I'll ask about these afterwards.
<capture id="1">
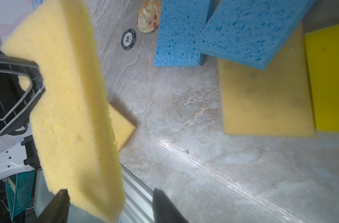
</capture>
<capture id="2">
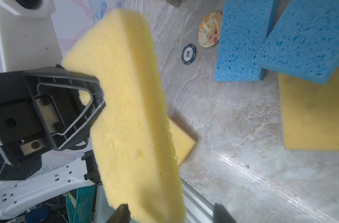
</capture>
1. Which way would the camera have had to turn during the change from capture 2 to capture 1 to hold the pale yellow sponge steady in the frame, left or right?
left
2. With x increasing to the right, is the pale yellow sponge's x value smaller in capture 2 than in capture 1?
no
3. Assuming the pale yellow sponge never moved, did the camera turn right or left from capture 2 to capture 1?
right
